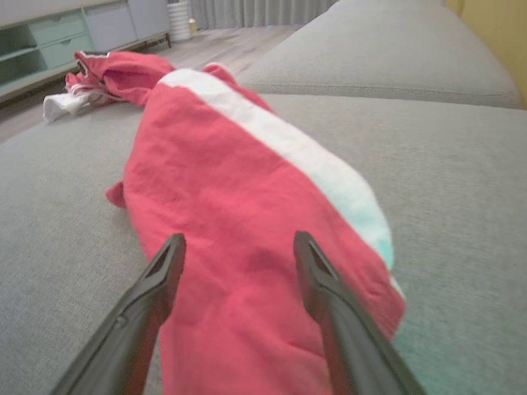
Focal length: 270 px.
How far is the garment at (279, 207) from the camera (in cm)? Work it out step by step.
Real size ~ 11.2 cm
Endpoints: (142, 248), (366, 182)
Size in pixels = sqrt((366 - 142)**2 + (248 - 182)**2) = 234 px
Depth = focal length * real size / size in pixels = 270 * 11.2 / 234 = 12.9 cm
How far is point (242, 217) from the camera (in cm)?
12.5
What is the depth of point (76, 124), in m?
0.397
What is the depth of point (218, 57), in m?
2.243
